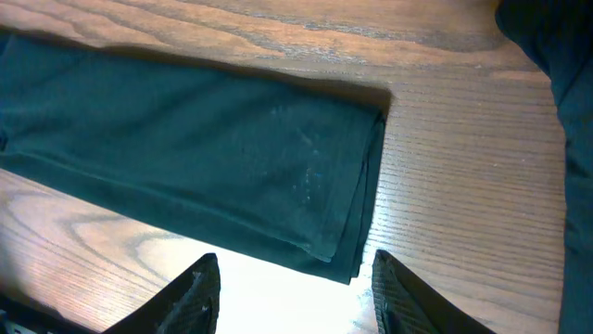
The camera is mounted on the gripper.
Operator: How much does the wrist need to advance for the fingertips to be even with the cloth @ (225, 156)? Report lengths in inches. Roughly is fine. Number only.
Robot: 7
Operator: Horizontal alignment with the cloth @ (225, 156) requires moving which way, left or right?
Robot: left
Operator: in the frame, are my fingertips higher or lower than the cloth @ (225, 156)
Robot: lower
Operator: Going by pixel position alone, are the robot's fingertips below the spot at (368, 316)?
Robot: no
